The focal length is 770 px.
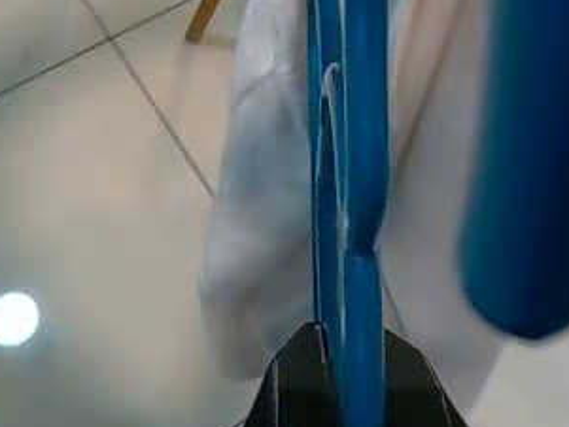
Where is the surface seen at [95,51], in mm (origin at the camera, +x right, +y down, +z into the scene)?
(-244, -209, 994)

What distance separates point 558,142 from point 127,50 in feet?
3.228

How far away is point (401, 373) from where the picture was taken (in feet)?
0.272

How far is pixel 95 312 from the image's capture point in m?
0.845

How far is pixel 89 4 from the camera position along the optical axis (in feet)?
3.365

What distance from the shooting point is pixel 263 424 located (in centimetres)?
7.8

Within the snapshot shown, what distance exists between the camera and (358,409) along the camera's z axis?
75mm

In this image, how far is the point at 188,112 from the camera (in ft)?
3.140

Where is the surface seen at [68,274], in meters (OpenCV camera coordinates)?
(-0.243, 0.069, 0.859)

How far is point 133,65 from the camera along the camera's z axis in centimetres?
98.8

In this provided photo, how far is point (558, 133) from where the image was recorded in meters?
0.063

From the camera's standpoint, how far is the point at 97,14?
1.021 metres

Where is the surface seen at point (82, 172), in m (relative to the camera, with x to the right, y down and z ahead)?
(-0.242, -0.049, 0.914)
